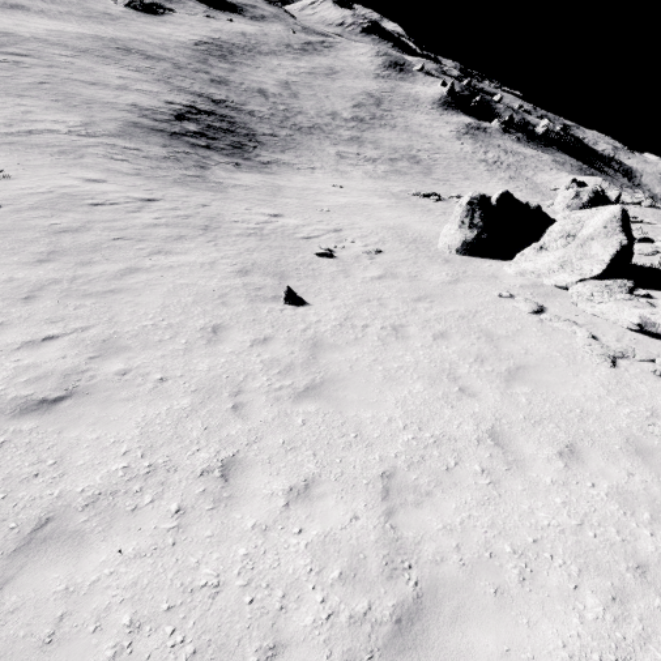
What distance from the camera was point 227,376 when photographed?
7.69m

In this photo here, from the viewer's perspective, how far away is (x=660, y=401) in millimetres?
7743

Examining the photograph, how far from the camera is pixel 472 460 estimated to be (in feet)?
20.2

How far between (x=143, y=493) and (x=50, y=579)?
127 cm

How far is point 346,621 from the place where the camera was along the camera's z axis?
157 inches

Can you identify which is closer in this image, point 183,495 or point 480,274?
point 183,495

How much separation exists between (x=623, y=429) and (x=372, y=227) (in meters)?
15.5

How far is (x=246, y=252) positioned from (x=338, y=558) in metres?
11.3

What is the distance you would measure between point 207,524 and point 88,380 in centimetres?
377

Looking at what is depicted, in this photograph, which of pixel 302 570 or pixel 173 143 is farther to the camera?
pixel 173 143

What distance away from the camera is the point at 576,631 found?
3977 millimetres

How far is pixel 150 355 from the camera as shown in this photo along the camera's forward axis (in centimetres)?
800

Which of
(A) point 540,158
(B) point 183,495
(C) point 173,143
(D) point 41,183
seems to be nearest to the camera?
(B) point 183,495

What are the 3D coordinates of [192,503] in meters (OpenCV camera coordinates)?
(-1.73, 2.18, 5.12)

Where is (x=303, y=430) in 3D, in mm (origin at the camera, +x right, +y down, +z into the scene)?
(-420, 1601, 6534)

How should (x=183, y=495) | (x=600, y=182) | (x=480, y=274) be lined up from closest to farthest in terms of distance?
(x=183, y=495), (x=480, y=274), (x=600, y=182)

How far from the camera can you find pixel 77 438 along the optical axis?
594cm

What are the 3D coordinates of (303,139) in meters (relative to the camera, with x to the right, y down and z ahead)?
(-3.14, -22.59, 51.69)

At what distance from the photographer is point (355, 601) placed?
13.7 ft

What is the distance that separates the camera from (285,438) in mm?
6336

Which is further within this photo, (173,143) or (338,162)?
(338,162)

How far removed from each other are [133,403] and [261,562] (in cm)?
359

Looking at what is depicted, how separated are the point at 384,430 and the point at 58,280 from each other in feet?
29.0
